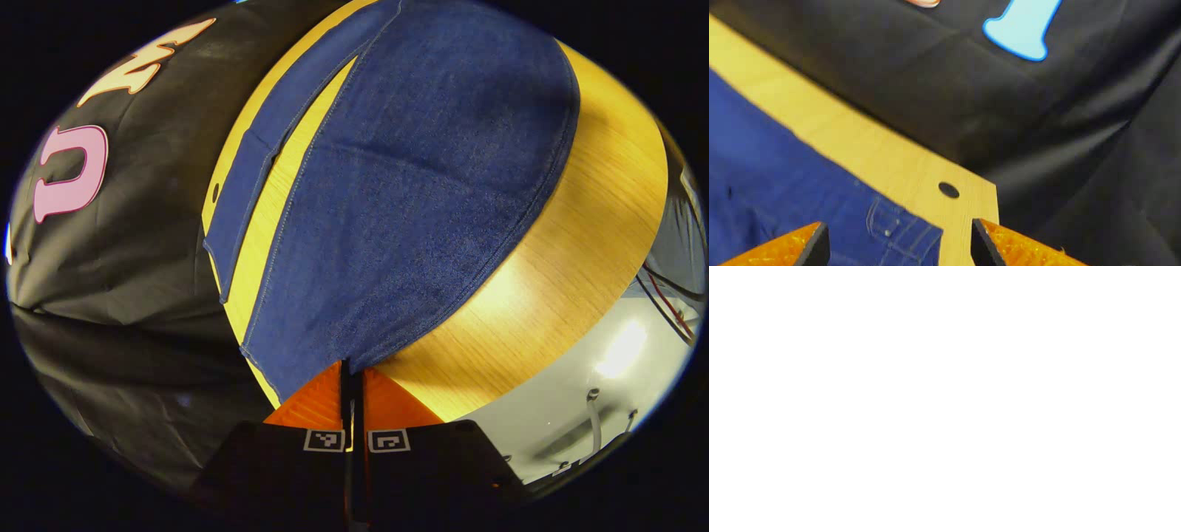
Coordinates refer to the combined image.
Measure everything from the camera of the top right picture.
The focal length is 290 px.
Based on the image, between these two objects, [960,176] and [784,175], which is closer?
[784,175]

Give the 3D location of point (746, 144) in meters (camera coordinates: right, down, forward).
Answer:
(-0.317, 0.031, 0.381)

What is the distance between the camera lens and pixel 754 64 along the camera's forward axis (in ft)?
1.91

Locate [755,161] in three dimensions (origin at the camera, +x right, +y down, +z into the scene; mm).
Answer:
(-286, 59, 369)

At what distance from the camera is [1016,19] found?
0.60m

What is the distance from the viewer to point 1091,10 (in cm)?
59.1

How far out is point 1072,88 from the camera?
67.8 centimetres

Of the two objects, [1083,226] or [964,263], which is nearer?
[964,263]

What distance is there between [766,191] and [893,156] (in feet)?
1.08

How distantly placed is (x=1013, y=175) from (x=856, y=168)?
1.568 ft

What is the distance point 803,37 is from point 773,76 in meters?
0.14

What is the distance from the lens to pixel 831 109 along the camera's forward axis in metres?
0.65

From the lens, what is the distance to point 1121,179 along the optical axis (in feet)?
2.41

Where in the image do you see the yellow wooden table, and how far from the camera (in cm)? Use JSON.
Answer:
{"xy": [885, 164], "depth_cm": 59.2}

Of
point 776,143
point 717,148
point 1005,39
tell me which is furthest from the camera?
point 1005,39

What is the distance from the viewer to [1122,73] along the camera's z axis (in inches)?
26.85

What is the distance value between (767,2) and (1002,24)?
2.028ft

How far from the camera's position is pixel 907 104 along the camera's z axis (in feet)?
2.33
